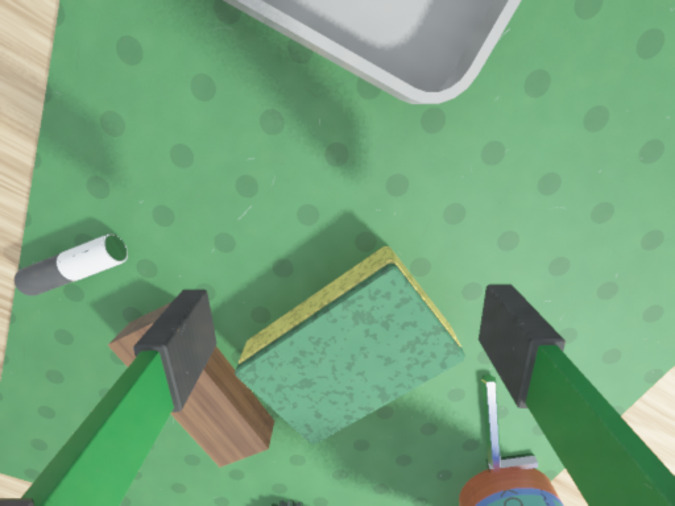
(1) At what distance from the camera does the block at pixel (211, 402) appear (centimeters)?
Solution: 18.4
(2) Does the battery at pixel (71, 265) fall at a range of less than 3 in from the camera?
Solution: Nope
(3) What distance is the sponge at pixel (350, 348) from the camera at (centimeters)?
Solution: 16.2
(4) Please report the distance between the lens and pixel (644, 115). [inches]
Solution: 5.8
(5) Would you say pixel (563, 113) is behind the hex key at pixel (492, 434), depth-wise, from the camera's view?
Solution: Nope
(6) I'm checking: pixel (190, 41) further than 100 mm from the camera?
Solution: Yep
